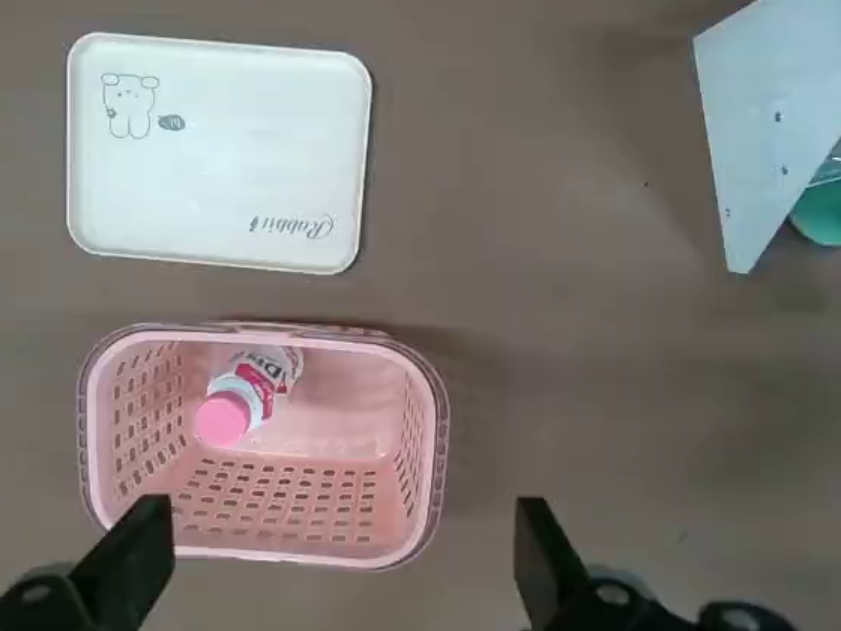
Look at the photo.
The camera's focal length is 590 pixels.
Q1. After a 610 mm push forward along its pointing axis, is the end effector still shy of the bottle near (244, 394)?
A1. No.

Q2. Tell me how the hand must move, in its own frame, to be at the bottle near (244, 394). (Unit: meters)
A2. Left 0.101 m / down 0.047 m / forward 0.291 m.

